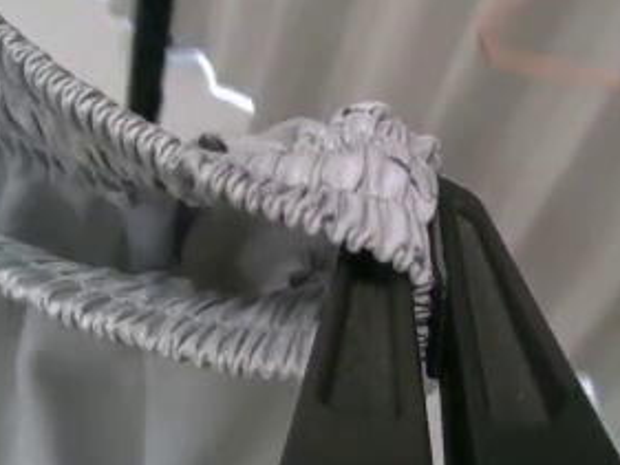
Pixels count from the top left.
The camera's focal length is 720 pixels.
### how far the point at column 594, row 16 from the point at column 237, row 67
Give it in metres.
0.88

### How far apart are the point at column 468, row 7 and the point at column 519, row 210 in real space, point to point (metres)?
0.39

### I need to know which is nearer the camera, the point at column 605, row 93 or the point at column 519, row 210.
point at column 605, row 93

### What's the distance to the point at column 594, row 16 from the camera position (metres)?
1.11

### Could you tell me how far apart the point at column 605, row 93 and the point at column 323, row 20 really are (metres)?
0.61

### Going by depth from the camera, is the point at column 323, row 20 the nearer one relative to the point at column 574, row 3? Reply YES or NO.
NO

